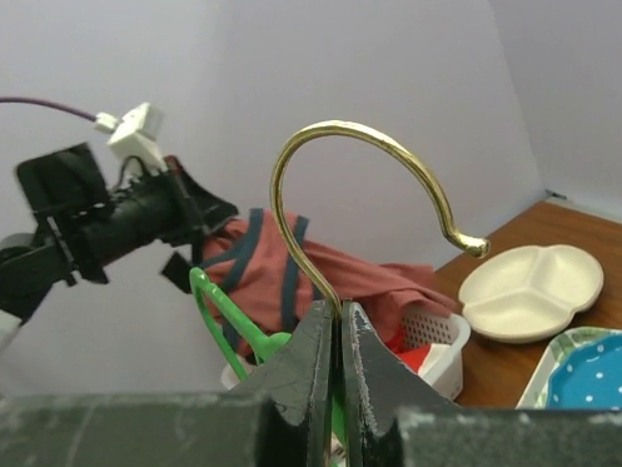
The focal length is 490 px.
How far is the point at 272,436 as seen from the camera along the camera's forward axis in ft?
0.127

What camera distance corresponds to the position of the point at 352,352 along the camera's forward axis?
0.099 m

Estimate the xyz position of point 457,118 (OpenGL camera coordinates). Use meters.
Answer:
(0.271, 0.213, -0.900)

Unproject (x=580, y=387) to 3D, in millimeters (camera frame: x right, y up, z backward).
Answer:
(317, -181, -552)

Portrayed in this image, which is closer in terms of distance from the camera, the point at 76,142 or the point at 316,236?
the point at 76,142

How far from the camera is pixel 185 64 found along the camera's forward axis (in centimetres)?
74.4

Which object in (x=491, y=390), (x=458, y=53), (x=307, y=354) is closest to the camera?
(x=307, y=354)

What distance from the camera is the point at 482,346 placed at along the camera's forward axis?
2.319 ft

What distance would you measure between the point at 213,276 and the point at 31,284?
0.179 m

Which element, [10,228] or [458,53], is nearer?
[10,228]

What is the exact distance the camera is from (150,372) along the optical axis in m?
0.857

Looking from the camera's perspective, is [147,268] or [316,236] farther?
[316,236]

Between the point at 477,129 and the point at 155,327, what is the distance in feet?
2.234

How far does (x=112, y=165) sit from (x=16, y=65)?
17.1cm

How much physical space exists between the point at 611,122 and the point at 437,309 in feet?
1.384

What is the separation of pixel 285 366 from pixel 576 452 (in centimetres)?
6.7

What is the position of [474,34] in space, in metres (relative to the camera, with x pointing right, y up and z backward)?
(0.292, 0.353, -0.865)

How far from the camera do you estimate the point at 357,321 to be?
12.0cm

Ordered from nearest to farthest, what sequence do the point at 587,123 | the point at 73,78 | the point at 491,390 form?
the point at 491,390, the point at 73,78, the point at 587,123

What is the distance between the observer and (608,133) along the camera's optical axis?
0.765 m

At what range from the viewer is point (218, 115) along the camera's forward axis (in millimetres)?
777

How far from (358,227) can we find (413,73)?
0.286m

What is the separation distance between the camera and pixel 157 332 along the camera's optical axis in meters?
0.842
